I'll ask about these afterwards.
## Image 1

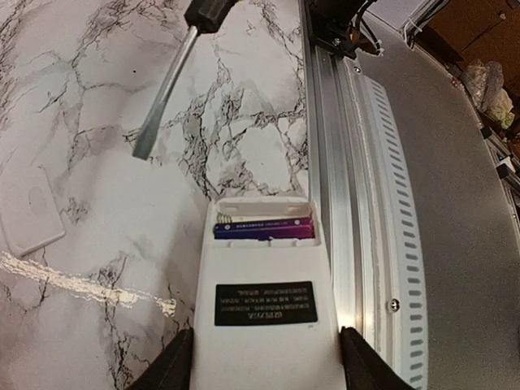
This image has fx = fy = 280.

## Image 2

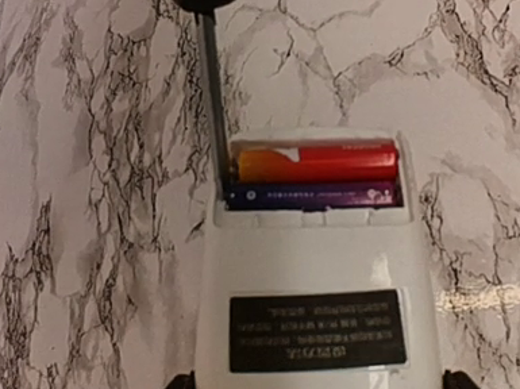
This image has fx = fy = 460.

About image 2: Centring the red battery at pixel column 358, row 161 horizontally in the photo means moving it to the left.
